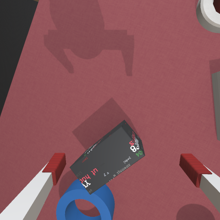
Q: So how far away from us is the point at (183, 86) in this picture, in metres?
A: 0.28 metres
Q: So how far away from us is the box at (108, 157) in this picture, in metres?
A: 0.22 metres
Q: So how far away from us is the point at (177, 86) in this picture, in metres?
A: 0.28 metres
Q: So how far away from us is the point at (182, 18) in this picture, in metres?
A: 0.27 metres
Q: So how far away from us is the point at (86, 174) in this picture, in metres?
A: 0.22 metres
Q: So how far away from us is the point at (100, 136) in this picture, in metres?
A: 0.31 metres
